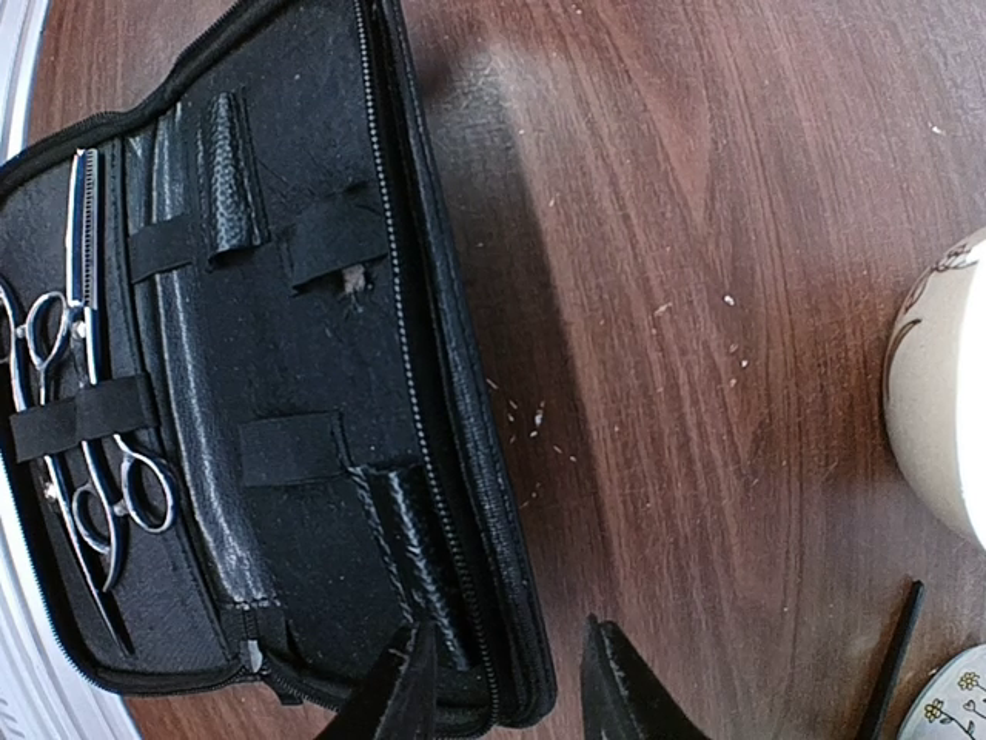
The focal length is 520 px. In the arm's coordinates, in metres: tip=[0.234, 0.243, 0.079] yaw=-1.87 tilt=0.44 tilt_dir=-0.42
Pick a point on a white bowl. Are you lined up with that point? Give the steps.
White bowl: at (935, 353)
Spot straight below the gripper: (505, 615)
Offset right in the image: about 0.126 m
Offset up in the image: about 0.056 m
Image right, in the arm's axes = (cos(yaw), sin(yaw)) = (cos(-1.87), sin(-1.87)) = (-0.295, -0.956)
Image up, in the arm's axes = (-sin(yaw), cos(yaw)) = (0.956, -0.295)
Move = offset right * image right + offset up * image up = 0.126 * (-0.295, -0.956) + 0.056 * (0.956, -0.295) = (0.016, -0.137) m
Goal = tip + move = (0.234, 0.243) + (0.016, -0.137) = (0.250, 0.106) m
Length of the move = sqrt(0.016^2 + (-0.137)^2) = 0.138 m
Lined up (within 0.02 m)? 0.138 >= 0.02, so no
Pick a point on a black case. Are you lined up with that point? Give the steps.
Black case: at (285, 304)
Spot straight below the gripper: (505, 615)
Offset right in the image: about -0.055 m
Offset up in the image: about 0.073 m
Image right, in the arm's axes = (cos(yaw), sin(yaw)) = (cos(-1.87), sin(-1.87)) = (-0.295, -0.956)
Image up, in the arm's axes = (-sin(yaw), cos(yaw)) = (0.956, -0.295)
Move = offset right * image right + offset up * image up = -0.055 * (-0.295, -0.956) + 0.073 * (0.956, -0.295) = (0.086, 0.031) m
Goal = tip + move = (0.234, 0.243) + (0.086, 0.031) = (0.320, 0.274) m
Length of the move = sqrt(0.086^2 + 0.031^2) = 0.091 m
Lined up (within 0.02 m)? 0.091 >= 0.02, so no
